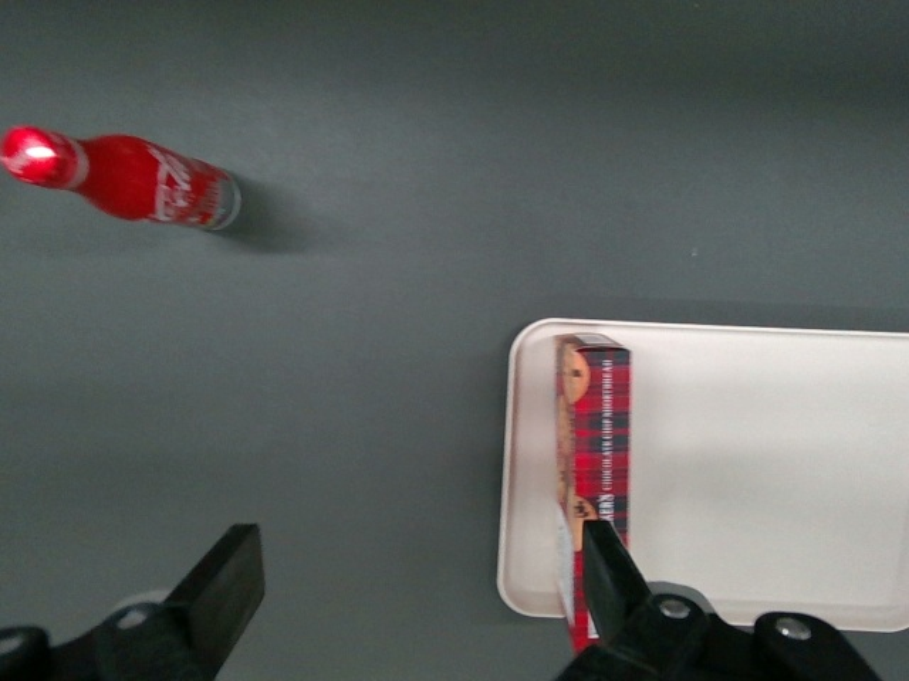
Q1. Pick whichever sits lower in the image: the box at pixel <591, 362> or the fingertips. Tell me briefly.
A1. The fingertips are lower in the image.

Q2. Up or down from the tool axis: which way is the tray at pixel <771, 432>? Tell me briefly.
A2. You'd move down.

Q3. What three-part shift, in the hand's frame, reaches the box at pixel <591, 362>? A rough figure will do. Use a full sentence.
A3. The hand-frame displacement from the fingertips to the box at pixel <591, 362> is 10 centimetres right, 1 centimetre up and 20 centimetres forward.

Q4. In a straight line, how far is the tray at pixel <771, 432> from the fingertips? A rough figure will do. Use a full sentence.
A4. The distance from the fingertips to the tray is 41 centimetres.

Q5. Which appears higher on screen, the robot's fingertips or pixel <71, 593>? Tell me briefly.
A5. In the photo, the robot's fingertips appear higher than pixel <71, 593>.

